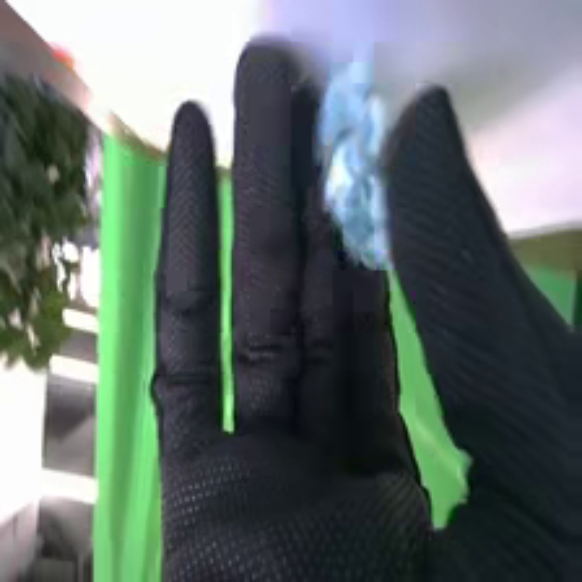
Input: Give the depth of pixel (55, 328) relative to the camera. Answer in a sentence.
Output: The distance from the camera to pixel (55, 328) is 2.36 m.
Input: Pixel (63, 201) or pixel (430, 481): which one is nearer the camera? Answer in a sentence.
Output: Between pixel (63, 201) and pixel (430, 481), the lens is nearest to pixel (430, 481).
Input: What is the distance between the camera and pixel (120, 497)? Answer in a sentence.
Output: Pixel (120, 497) appears at a camera distance of 1.12 m.
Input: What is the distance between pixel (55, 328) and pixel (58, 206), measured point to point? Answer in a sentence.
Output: Measured point to point, pixel (55, 328) and pixel (58, 206) are 0.56 m apart.
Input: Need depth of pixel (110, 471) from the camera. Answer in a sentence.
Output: The depth of pixel (110, 471) is 1.09 m.
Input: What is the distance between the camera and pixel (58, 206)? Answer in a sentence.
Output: Relative to the camera, pixel (58, 206) sits at a depth of 2.26 m.
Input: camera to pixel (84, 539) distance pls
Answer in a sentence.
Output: Pixel (84, 539) appears at a camera distance of 2.22 m.
